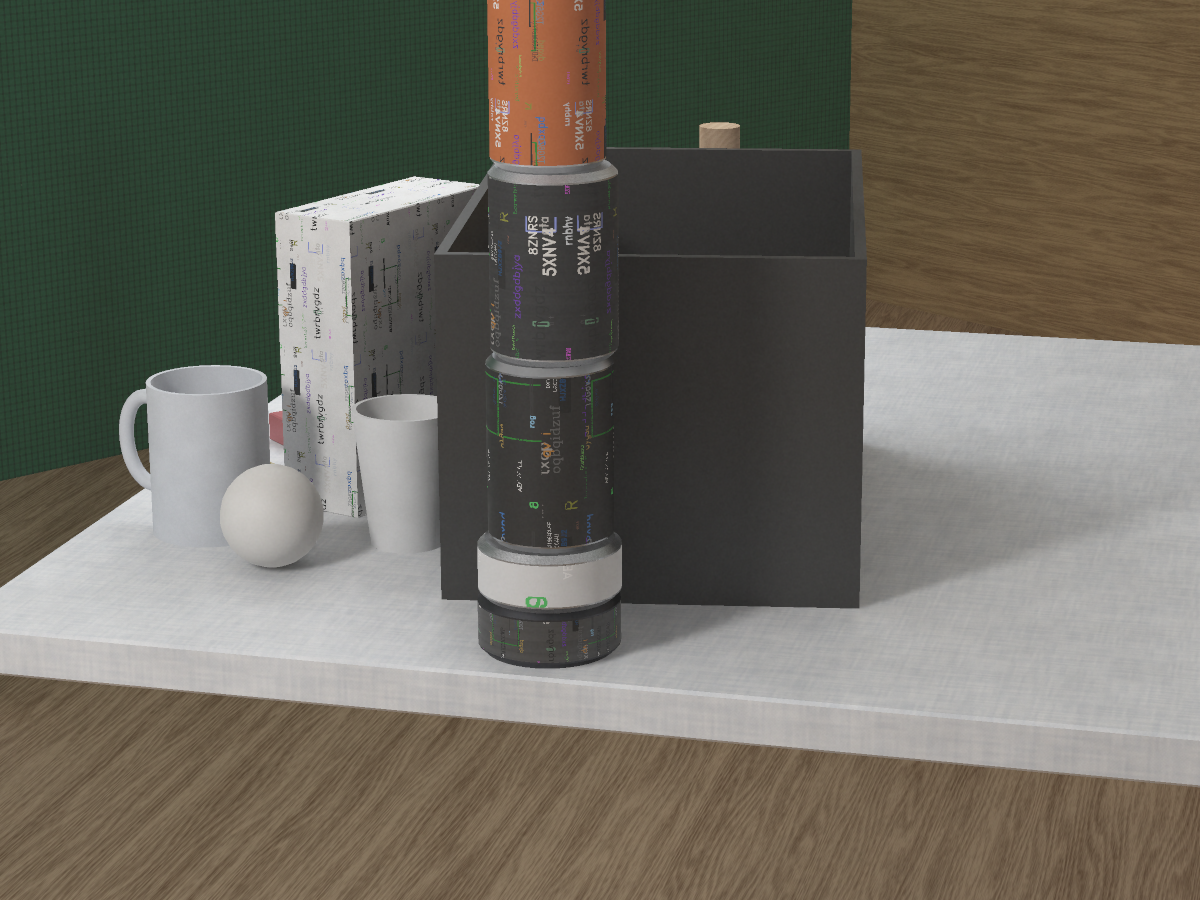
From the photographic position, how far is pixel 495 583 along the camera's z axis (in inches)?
64.49

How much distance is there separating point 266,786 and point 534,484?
1982mm

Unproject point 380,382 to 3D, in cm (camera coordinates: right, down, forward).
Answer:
(-15.0, -4.6, 192.8)

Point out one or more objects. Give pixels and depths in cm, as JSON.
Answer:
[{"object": "cup", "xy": [400, 470], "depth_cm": 183.3}, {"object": "mug", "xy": [196, 445], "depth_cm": 185.1}]

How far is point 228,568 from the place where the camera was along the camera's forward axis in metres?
1.83

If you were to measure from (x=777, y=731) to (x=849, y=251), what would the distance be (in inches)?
22.01

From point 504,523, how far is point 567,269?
0.16 m

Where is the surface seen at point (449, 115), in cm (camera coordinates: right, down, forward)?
(-28.2, -62.7, 530.3)

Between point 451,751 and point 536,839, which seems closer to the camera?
point 536,839

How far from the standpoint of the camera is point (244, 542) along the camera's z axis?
180.0cm

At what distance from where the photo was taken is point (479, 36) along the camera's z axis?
17.432 feet

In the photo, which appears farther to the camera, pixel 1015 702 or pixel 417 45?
pixel 417 45

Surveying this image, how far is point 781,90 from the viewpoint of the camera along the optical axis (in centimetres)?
588.5

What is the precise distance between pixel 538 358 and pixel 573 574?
0.421 feet

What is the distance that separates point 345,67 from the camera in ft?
16.79

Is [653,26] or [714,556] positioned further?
[653,26]

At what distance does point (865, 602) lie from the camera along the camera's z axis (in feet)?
5.76

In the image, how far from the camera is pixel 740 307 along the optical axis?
169.9 cm
